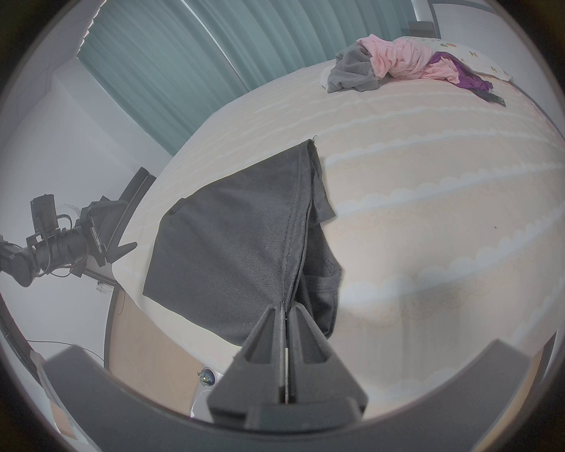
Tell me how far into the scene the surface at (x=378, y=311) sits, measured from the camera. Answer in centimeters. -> Depth: 8.7 cm.
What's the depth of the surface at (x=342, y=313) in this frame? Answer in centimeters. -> 9.7 cm or so.
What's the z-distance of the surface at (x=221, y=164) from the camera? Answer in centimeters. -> The camera is 31.3 cm from the surface at (x=221, y=164).
